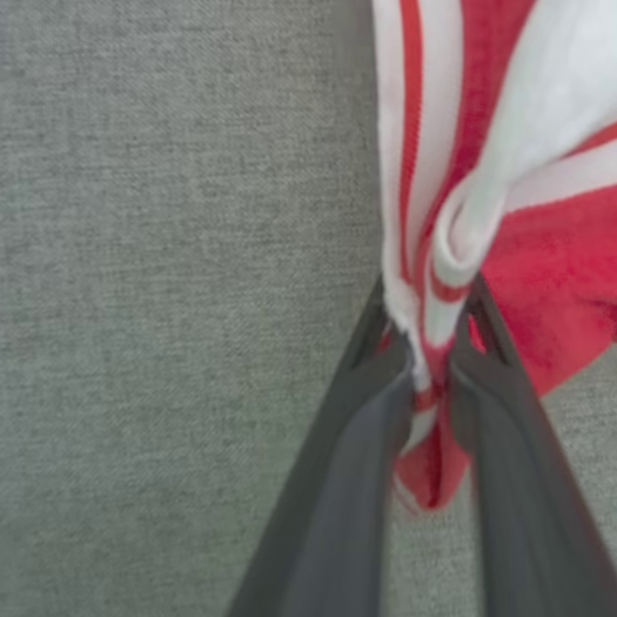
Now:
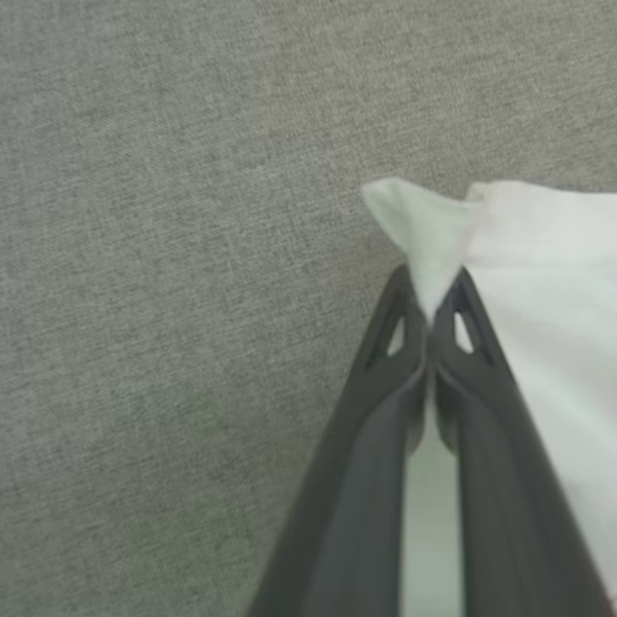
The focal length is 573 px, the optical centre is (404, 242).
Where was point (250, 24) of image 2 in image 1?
out of view
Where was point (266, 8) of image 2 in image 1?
out of view
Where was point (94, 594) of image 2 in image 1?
out of view
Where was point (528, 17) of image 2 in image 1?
out of view
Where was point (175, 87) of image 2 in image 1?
out of view
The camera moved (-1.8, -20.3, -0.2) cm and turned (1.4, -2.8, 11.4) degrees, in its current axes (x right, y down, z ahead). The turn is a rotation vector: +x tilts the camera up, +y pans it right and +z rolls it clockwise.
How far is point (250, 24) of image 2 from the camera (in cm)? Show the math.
Same point in image 1: out of view, so can't triangulate
Estimated depth ≈ 16.2 cm
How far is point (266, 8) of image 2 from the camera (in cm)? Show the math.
Same point in image 1: out of view, so can't triangulate
Estimated depth ≈ 16.4 cm
